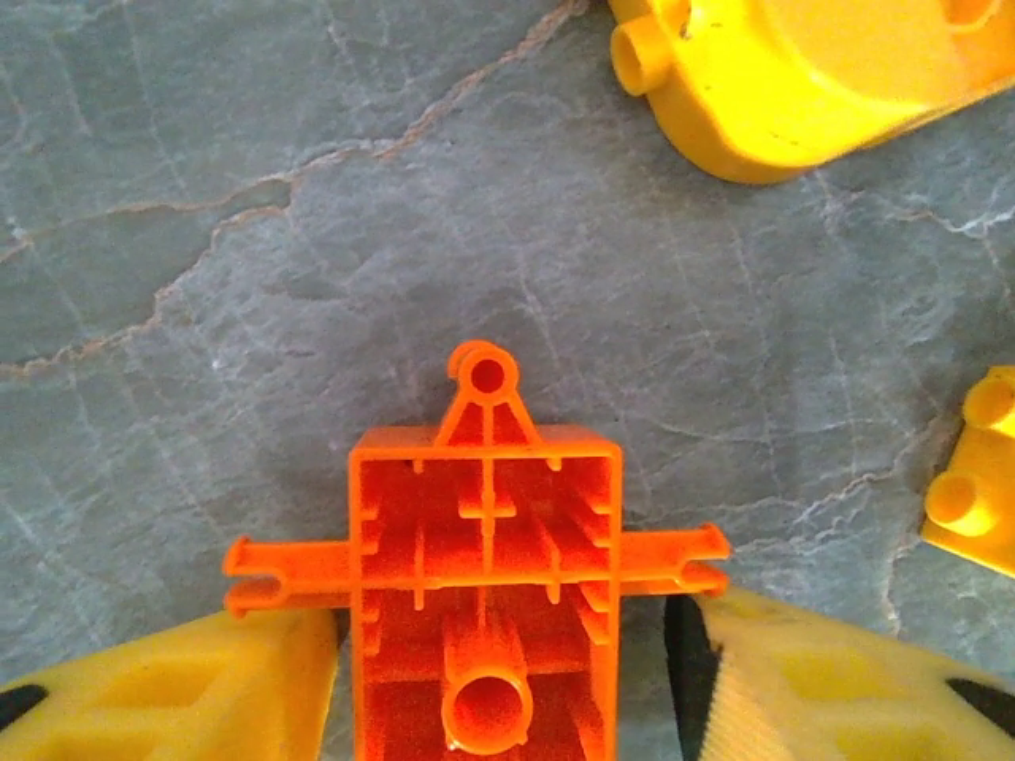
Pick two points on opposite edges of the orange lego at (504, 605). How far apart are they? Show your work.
Actual size ≈ 4.7 cm
Opposite edges: (360, 442), (615, 731)
Apparent size = √((615 − 360)² + (731 − 442)²) = 385 px
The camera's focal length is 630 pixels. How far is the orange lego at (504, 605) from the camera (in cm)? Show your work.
Distance from the camera = focal length × actual size / apparent size = 630 × 4.7 / 385 = 7.7 cm
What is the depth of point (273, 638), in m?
0.073
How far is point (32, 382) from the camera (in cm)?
8.7
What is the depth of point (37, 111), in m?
0.085
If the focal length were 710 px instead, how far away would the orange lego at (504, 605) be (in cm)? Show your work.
Distance from the camera = focal length × actual size / apparent size = 710 × 4.7 / 385 = 8.7 cm
